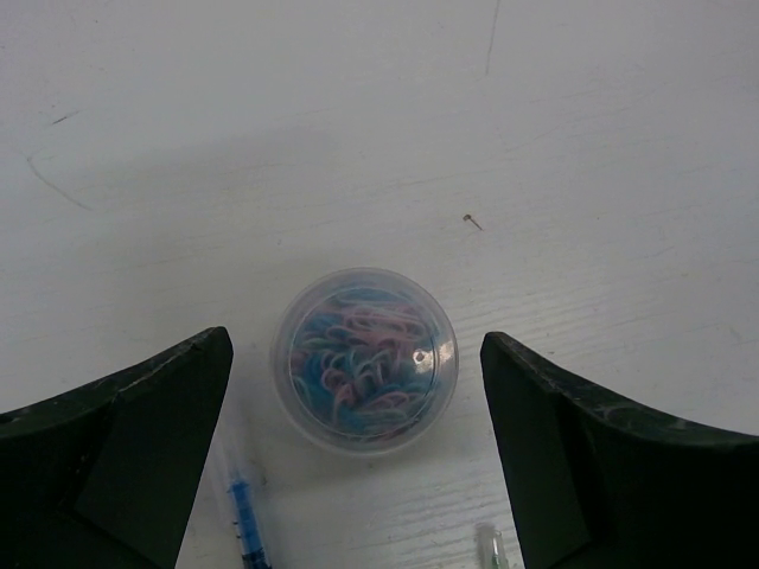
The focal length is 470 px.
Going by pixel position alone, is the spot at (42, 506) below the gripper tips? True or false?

true

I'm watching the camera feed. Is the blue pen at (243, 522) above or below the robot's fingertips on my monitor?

below

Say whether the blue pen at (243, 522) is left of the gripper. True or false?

true

